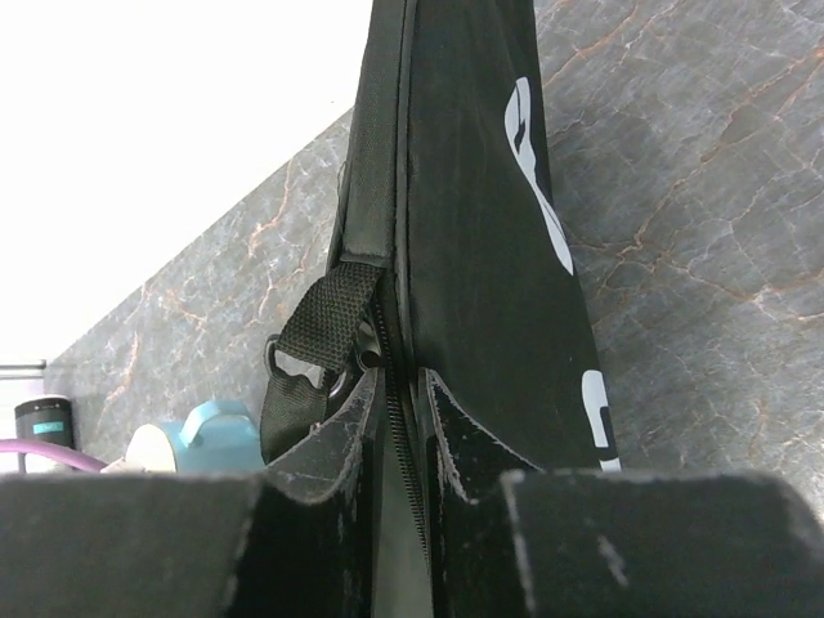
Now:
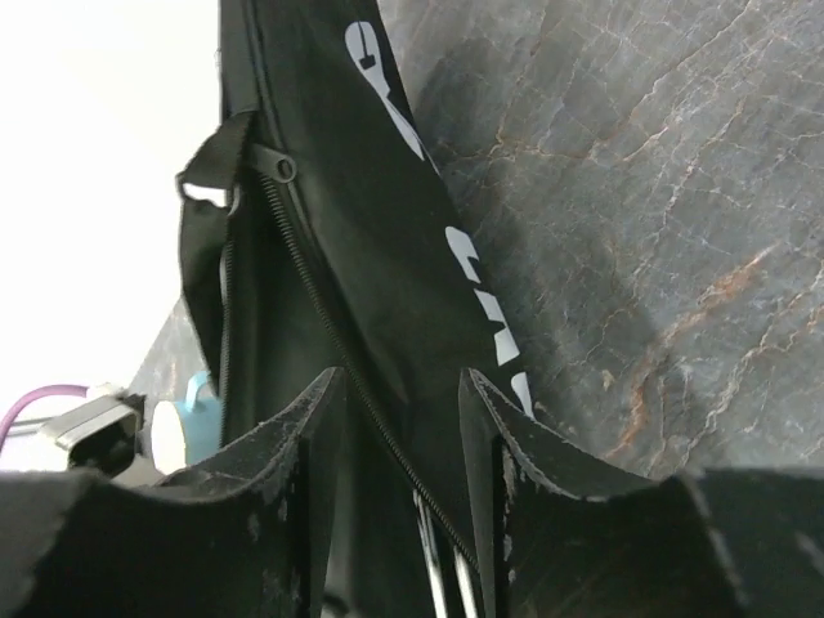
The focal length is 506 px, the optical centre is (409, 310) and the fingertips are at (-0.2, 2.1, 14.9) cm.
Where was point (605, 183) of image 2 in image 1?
[768, 336]
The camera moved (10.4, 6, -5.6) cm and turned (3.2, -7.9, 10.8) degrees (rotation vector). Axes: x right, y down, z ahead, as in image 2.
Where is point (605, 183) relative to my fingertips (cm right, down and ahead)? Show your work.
Match in image 1: (768, 336)
Lens distortion: small
Corrected for the turn = (768, 336) rotated by (-3.2, 7.9, -10.8) degrees = (886, 286)
Parallax in x = 886 - 605 = 281 px
Pixels from centre = 886 - 409 = 477 px
Depth = (focal length · move right - pixels from centre · move ahead) / parallax = (506 · 10.4 - 477 · (-5.6)) / 281 = (5262.4 - (-2671.2)) / 281 = 7933.6 / 281 = 28.2 cm
Right of the camera = (x - centre x) · depth / focal length = (605 - 409) · 28.2 / 506 = 10.9 cm
Down from the camera = (y - centre y) · depth / focal length = (183 - 310) · 28.2 / 506 = -7.1 cm
From the fingertips = (right, down, depth) - fingertips = (10.9, -7.1, 28.2) - (-0.2, 2.1, 14.9) = (11.1, -9.2, 13.3) cm
Would the fingertips close on that exact spot? no
